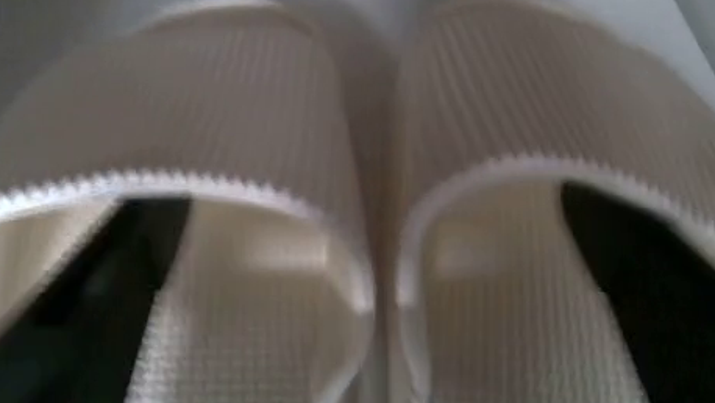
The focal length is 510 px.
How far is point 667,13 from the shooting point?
216 millimetres

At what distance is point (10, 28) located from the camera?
0.182 m

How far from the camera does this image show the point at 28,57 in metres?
0.177

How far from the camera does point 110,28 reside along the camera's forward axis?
0.610ft

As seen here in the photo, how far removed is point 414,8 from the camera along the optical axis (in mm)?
206

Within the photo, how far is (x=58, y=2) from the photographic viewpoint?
19.0cm

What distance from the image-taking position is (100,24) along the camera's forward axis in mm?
187

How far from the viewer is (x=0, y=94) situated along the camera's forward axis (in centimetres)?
16.8
